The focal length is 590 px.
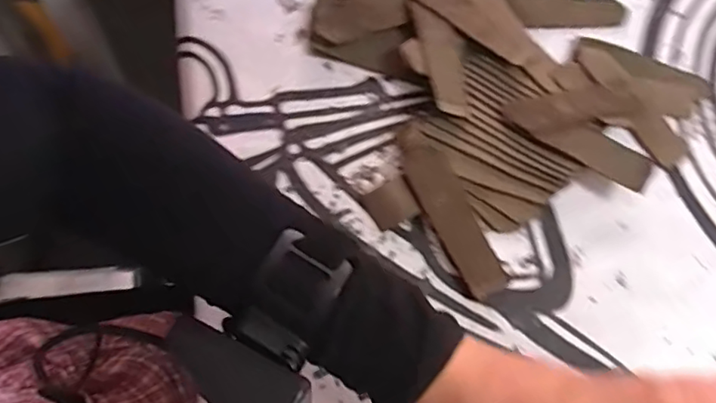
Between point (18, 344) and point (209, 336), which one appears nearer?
point (209, 336)

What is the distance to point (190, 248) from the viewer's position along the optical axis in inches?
12.94

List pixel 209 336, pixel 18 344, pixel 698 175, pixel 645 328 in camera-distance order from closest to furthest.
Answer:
pixel 209 336
pixel 645 328
pixel 698 175
pixel 18 344

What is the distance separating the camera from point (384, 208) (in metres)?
0.370

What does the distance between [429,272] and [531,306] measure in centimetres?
6.4

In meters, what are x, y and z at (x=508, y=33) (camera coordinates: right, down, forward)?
(0.105, -0.117, 0.413)

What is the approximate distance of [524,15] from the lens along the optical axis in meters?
0.440

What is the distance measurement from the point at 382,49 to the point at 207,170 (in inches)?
6.59

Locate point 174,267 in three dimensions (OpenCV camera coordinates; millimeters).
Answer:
(-102, 37, 330)

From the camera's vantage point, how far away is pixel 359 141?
1.288ft

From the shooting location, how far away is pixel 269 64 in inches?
16.18

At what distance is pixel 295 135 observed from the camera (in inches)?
15.41

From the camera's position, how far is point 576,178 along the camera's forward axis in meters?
0.383

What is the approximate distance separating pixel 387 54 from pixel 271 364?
9.39 inches

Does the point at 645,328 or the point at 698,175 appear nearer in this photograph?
the point at 645,328

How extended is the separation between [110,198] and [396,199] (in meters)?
0.166

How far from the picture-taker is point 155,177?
30.3 centimetres

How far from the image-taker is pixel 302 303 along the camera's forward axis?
261mm

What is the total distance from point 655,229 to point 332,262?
0.233 metres

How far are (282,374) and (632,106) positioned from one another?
0.307 meters

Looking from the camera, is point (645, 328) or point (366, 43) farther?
point (366, 43)

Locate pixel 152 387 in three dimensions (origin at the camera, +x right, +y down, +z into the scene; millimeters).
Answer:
(-152, 138, 438)

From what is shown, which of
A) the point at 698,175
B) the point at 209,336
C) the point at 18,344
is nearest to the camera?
the point at 209,336
